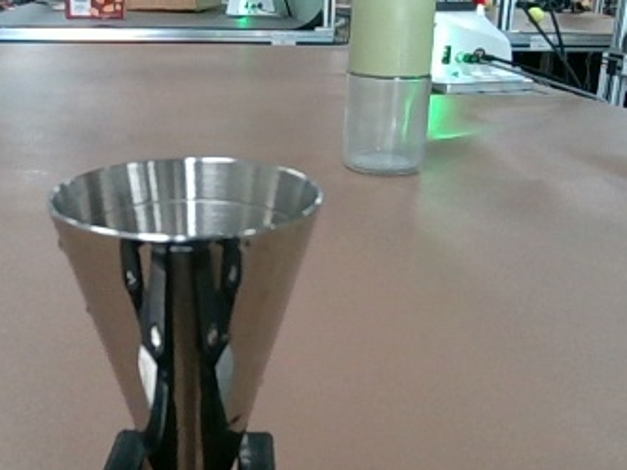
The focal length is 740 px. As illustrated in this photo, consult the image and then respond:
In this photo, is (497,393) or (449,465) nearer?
(449,465)

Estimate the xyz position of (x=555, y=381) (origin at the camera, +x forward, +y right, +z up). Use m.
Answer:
(0.321, 0.100, -0.061)

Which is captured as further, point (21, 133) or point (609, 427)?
point (21, 133)

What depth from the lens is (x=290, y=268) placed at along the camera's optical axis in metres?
0.12

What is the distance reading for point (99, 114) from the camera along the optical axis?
33.44 inches

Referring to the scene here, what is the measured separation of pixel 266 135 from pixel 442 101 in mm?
354

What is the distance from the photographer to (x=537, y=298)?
0.40m

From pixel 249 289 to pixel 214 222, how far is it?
0.123 feet

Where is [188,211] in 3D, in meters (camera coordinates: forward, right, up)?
(0.149, -0.026, 0.005)

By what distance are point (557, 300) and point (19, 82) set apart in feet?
3.08

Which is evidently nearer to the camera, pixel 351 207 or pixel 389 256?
pixel 389 256

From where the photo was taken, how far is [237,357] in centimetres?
12.0

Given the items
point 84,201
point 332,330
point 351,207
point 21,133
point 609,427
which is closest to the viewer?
point 84,201

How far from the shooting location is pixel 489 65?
1.11 meters

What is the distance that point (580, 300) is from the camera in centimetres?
40.2

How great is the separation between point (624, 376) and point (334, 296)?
0.14 meters

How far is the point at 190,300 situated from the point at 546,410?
0.23 metres

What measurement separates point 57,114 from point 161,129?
15.6cm

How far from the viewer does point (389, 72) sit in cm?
60.4

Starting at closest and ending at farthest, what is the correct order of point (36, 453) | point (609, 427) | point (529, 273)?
point (36, 453)
point (609, 427)
point (529, 273)

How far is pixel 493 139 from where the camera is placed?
0.79 m

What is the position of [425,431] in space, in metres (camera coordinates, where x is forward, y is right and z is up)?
(0.281, 0.041, -0.072)

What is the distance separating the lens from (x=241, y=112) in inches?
35.22
